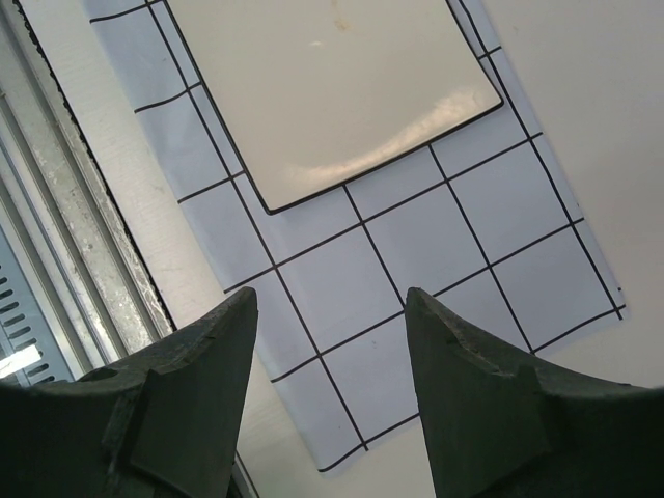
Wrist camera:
### What's the distance to point [425, 160] from the camera position?
A: 235 millimetres
B: 351 millimetres
B: 351 millimetres

### Quick one: depth of point [206, 379]?
A: 90 millimetres
B: 20 millimetres
C: 42 millimetres
A: 90 millimetres

### How far from the camera would you say point [357, 180] is?
A: 348 millimetres
B: 520 millimetres
A: 348 millimetres

### Can you tell me whether point [172, 367] or point [161, 135] is closer to the camera?
A: point [172, 367]
B: point [161, 135]
A: point [172, 367]

### Point [425, 160] and point [206, 379]: distance?
A: 182 millimetres
B: 109 millimetres
C: 302 millimetres
D: 66 millimetres
C: 302 millimetres

### How far from the camera would you say point [525, 327] is?
A: 351 millimetres
B: 180 millimetres
A: 351 millimetres

